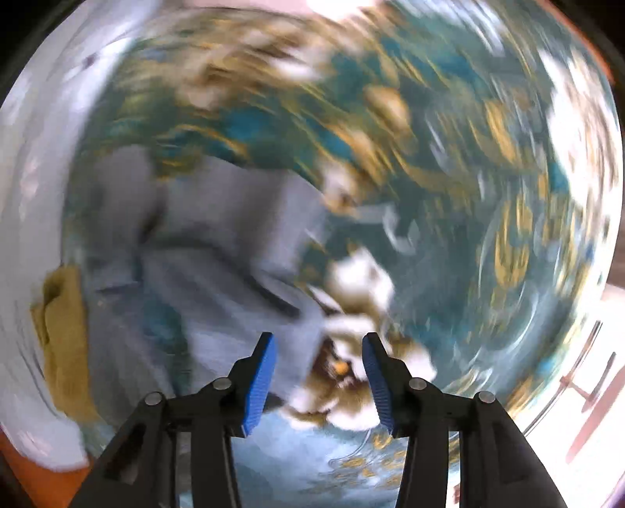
<question>Is it the teal floral cover at (449, 196) or the spot at (166, 258) that's closer to the camera? Tell me briefly.</question>
<answer>The teal floral cover at (449, 196) is nearer the lens.</answer>
<question>Camera distance of the spot at (512, 242)? Roughly is fine. Tell me briefly.</question>
<answer>Approximately 151 millimetres.</answer>
<question>Give me the range from the camera to the spot at (160, 224). Roughly is fine. Tell me briefly.</question>
<answer>The depth is 181 millimetres.</answer>
<question>The spot at (208, 180) is how far from the camera? Roughly is fine. Tell me briefly.</question>
<answer>Its depth is about 171 millimetres.</answer>
<question>Is the spot at (324, 419) further away from the camera than the spot at (271, 176)?</question>
<answer>Yes.</answer>
